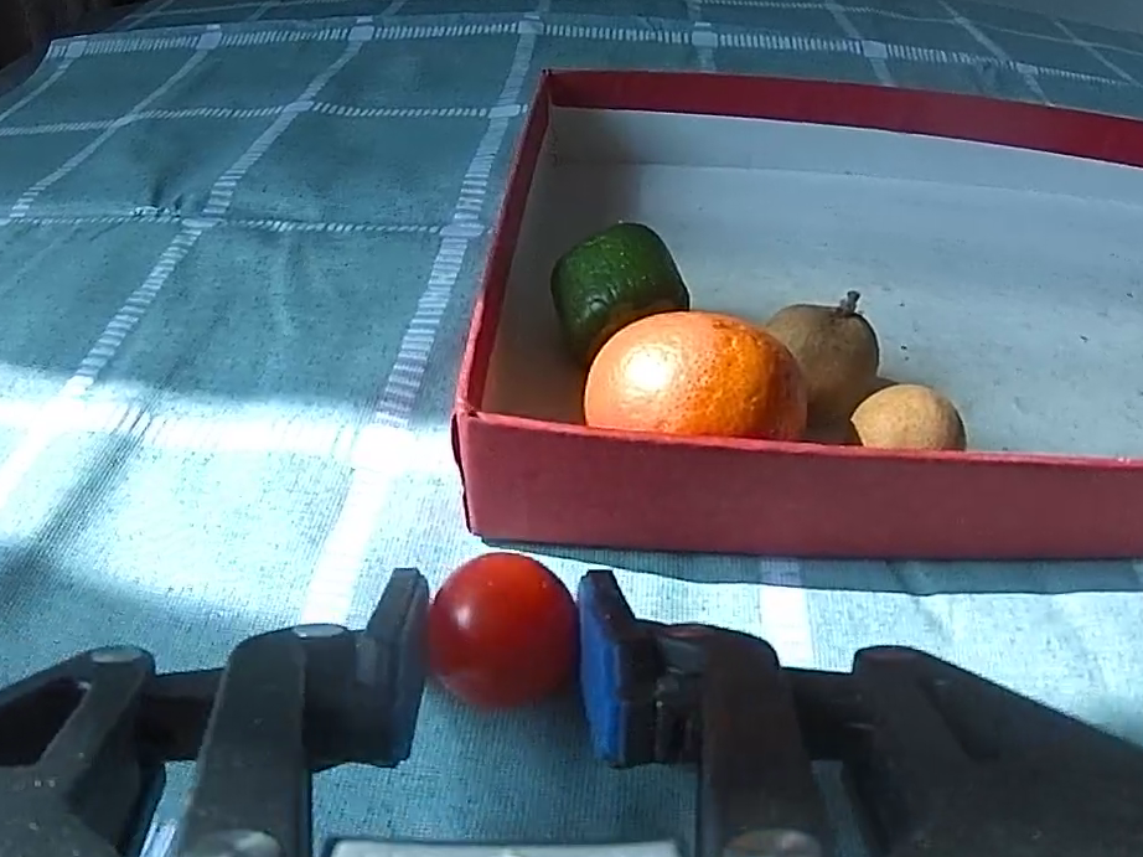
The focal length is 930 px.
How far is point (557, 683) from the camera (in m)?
0.14
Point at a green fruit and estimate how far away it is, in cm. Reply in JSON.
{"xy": [622, 274], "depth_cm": 21.3}
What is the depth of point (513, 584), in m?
0.14
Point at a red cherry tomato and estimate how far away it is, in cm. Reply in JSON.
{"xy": [505, 617], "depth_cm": 13.9}
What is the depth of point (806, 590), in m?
0.17
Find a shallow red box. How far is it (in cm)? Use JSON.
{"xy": [1076, 274], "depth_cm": 25.9}
